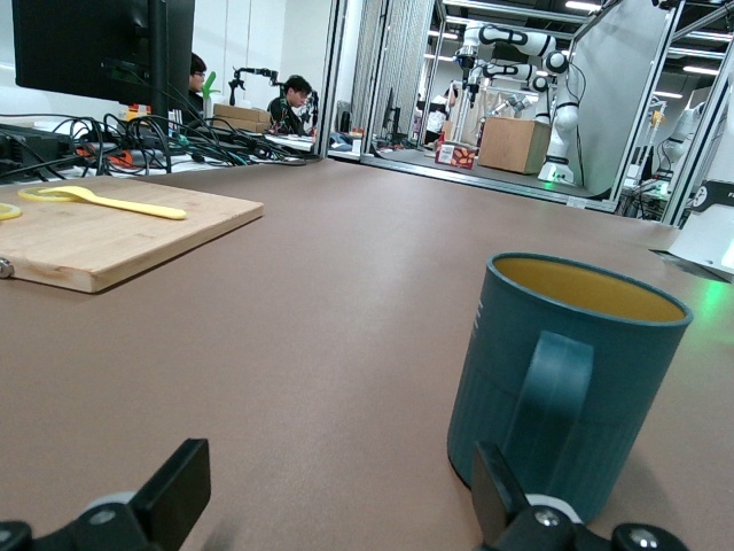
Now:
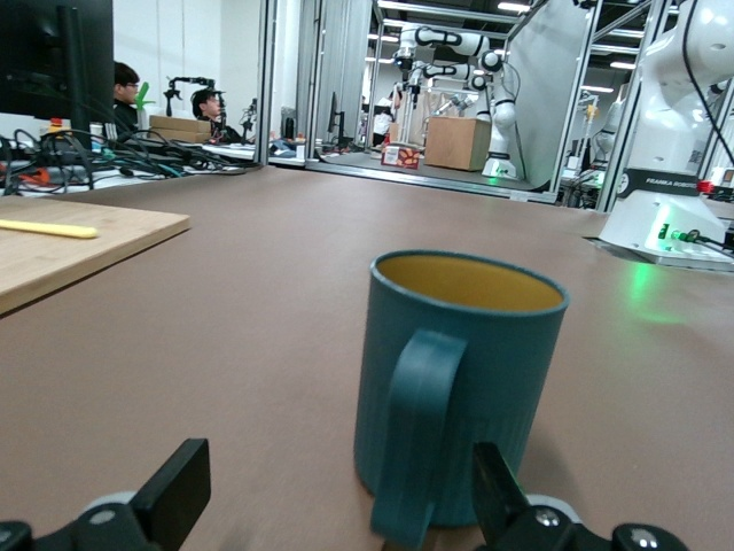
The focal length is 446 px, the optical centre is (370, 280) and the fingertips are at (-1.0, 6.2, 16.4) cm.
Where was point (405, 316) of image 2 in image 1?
[529, 317]
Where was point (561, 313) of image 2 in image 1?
[683, 328]
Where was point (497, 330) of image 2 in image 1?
[626, 338]
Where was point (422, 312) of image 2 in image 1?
[549, 315]
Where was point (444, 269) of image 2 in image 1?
[551, 273]
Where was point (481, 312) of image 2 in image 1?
[613, 319]
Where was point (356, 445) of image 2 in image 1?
[452, 439]
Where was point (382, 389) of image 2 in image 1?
[497, 387]
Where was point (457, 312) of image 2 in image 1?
[590, 318]
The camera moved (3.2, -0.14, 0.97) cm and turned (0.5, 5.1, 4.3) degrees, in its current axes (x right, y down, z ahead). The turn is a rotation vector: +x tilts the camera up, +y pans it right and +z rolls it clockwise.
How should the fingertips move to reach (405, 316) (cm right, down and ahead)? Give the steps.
Same point in image 1: (529, 317)
Lens distortion: small
Corrected for the turn = (529, 317) rotated by (-0.5, -5.1, -4.3) degrees = (488, 310)
Parallax in x = 488 - 405 = 83 px
Pixels from centre = 488 - 370 = 118 px
Depth = (focal length * move right - pixels from centre * move ahead) / parallax = (446 * 3.2 - 118 * 0.97) / 83 = (1427.2 - 114.46) / 83 = 1312.74 / 83 = 15.8 cm
Right of the camera = (x - centre x) * depth / focal length = (405 - 370) * 15.8 / 446 = 1.2 cm
Down from the camera = (y - centre y) * depth / focal length = (316 - 280) * 15.8 / 446 = 1.3 cm
From the fingertips = (right, down, depth) - fingertips = (1.2, 1.3, 15.8) - (-1.0, 6.2, 16.4) = (2.2, -4.9, -0.6) cm
Would closing now pinch that exact spot? no
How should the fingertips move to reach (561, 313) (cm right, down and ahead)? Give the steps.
Same point in image 1: (683, 328)
Lens distortion: small
Corrected for the turn = (683, 328) rotated by (-0.5, -5.1, -4.3) degrees = (630, 308)
Parallax in x = 630 - 561 = 69 px
Pixels from centre = 630 - 370 = 260 px
Depth = (focal length * move right - pixels from centre * move ahead) / parallax = (446 * 3.2 - 260 * 0.97) / 69 = (1427.2 - 252.2) / 69 = 1175 / 69 = 17.0 cm
Right of the camera = (x - centre x) * depth / focal length = (561 - 370) * 17.0 / 446 = 7.3 cm
Down from the camera = (y - centre y) * depth / focal length = (313 - 280) * 17.0 / 446 = 1.3 cm
From the fingertips = (right, down, depth) - fingertips = (7.3, 1.3, 17.0) - (-1.0, 6.2, 16.4) = (8.3, -4.9, 0.6) cm
Would closing now pinch that exact spot? no
